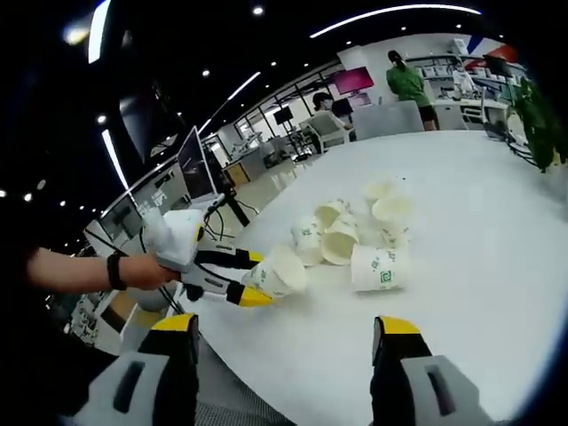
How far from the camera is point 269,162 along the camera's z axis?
16.625 ft

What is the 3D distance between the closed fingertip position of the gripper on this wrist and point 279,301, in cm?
21.6

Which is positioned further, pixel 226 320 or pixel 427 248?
pixel 226 320

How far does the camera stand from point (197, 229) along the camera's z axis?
0.704ft

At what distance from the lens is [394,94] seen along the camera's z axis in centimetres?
152.2

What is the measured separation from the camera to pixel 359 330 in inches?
8.38

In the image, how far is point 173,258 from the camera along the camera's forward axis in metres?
0.200

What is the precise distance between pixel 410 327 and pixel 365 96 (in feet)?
10.514

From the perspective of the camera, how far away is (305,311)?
0.933ft

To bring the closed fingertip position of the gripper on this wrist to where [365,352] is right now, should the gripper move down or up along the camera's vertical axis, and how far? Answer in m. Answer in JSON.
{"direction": "down", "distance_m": 0.102}

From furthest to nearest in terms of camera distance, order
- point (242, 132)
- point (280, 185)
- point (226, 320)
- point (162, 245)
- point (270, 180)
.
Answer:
point (242, 132) → point (270, 180) → point (280, 185) → point (226, 320) → point (162, 245)

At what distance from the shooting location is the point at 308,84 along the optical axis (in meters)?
4.165

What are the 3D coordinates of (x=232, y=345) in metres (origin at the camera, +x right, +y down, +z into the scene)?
(-0.094, 0.212, 0.281)

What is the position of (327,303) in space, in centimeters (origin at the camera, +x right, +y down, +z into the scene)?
(6.9, 12.1, 27.6)

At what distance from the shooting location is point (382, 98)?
309.6cm

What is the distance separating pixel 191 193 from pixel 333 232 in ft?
2.159

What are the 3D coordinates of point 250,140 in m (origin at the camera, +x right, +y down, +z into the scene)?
(-0.970, -2.502, 4.831)

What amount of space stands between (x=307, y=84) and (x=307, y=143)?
1.920 meters

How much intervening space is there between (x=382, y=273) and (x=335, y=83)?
9.780 feet

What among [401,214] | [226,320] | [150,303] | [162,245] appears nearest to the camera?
[162,245]

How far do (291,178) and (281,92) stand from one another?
3.291 metres

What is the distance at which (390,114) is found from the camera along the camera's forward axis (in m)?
0.800

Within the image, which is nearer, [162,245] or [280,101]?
[162,245]

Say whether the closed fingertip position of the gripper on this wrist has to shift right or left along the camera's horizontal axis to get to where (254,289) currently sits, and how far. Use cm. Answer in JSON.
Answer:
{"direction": "left", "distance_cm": 5.5}

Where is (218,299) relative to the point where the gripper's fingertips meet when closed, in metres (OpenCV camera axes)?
(-0.101, 0.041, 0.101)

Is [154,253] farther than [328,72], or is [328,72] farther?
[328,72]

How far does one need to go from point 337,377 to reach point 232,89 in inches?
210.90
